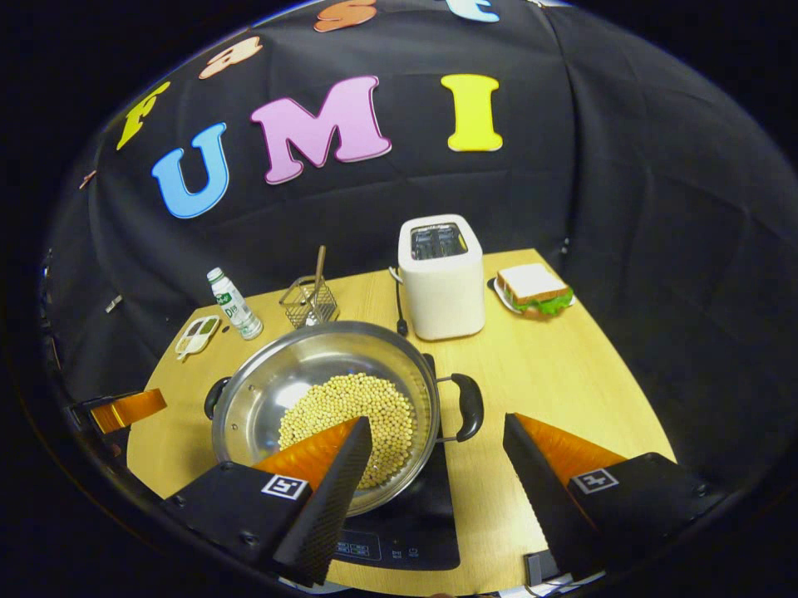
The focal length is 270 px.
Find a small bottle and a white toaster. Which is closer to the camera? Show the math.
Small bottle: pixel (227, 296), depth: about 45.9 cm
White toaster: pixel (441, 256), depth: about 37.7 cm
Compare the depths: 37.7 < 45.9
Answer: white toaster
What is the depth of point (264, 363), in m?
0.309
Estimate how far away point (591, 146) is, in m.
0.592
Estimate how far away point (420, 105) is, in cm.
51.4
